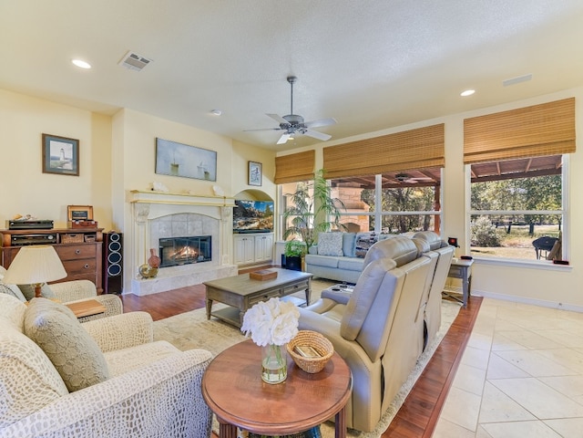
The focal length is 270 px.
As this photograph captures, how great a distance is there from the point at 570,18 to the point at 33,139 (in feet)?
21.2

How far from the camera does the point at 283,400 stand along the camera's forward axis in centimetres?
102

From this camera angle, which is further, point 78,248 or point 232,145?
point 232,145

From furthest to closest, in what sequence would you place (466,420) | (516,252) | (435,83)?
1. (516,252)
2. (435,83)
3. (466,420)

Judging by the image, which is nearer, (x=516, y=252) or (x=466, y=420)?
(x=466, y=420)

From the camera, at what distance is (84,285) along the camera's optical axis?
254 centimetres

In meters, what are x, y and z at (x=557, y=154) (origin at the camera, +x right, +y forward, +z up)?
(3.77, 3.84, 0.91)

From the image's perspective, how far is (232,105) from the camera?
421 cm

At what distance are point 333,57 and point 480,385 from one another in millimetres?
3271

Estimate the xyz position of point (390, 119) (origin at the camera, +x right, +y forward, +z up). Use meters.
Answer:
(1.73, 4.75, 1.74)

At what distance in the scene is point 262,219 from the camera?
22.8ft

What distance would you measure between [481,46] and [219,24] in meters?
2.55

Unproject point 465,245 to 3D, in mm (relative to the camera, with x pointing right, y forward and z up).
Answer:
(2873, 4496, -430)

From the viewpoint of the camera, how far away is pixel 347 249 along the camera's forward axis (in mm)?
5176

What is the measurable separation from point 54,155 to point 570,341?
6993 millimetres

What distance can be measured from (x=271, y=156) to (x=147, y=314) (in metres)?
5.68

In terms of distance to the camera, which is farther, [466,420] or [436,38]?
[436,38]

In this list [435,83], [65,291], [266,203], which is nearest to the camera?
[65,291]

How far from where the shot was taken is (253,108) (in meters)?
4.30

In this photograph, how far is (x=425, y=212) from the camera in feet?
16.3

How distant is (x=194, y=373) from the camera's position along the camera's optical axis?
115 cm

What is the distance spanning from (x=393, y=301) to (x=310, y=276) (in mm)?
2286

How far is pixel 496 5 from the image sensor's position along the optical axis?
220cm
